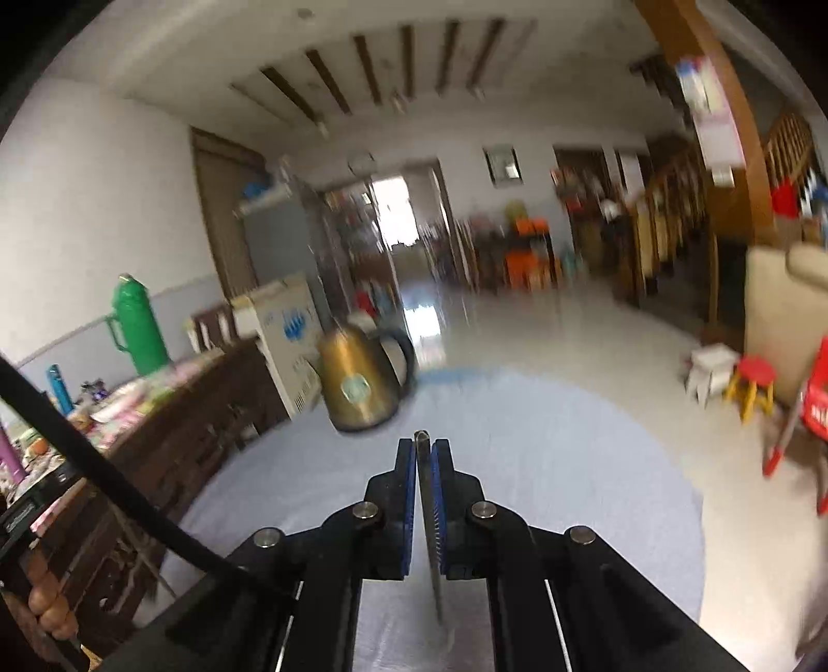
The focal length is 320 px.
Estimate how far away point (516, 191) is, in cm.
396.2
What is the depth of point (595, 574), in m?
0.05
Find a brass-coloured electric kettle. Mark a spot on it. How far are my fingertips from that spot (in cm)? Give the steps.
Where the fingertips would meet: at (421, 452), depth ~ 12.9 cm
Brass-coloured electric kettle: at (363, 393), depth ~ 58.9 cm
Forward = object depth - fingertip depth = 58.9 - 12.9 = 46.0 cm
Right of the fingertips ~ -10.5 cm
Down from the fingertips ~ 1.7 cm
Straight-line distance = sqrt(forward**2 + right**2 + down**2) = sqrt(46.0**2 + (-10.5)**2 + 1.7**2) = 47.2 cm
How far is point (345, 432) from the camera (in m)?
0.64
